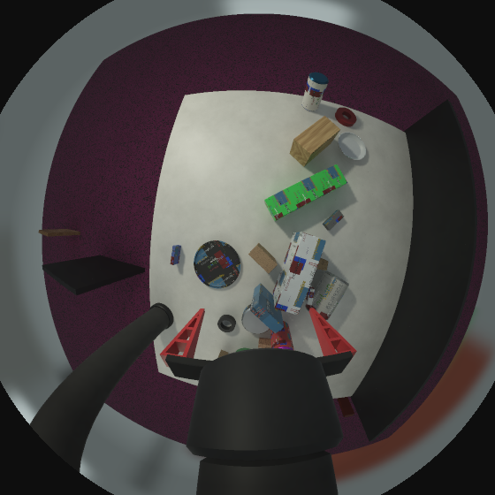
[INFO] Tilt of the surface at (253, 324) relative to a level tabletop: 0°
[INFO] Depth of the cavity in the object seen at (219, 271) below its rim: 0.7 cm
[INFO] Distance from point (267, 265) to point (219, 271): 15.9 cm
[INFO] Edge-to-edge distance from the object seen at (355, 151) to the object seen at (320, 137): 1.8 cm
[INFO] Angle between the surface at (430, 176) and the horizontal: 90°
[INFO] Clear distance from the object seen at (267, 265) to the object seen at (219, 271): 3.6 cm
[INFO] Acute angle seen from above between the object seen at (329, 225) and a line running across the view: 42°
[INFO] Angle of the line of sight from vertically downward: 7°
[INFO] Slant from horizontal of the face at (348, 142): 1°
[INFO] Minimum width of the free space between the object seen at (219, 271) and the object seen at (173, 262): 4.9 cm
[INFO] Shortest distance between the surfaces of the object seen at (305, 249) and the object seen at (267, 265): 2.4 cm
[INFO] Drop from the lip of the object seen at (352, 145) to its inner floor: 1.3 cm
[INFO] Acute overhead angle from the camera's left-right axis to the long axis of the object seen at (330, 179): 28°
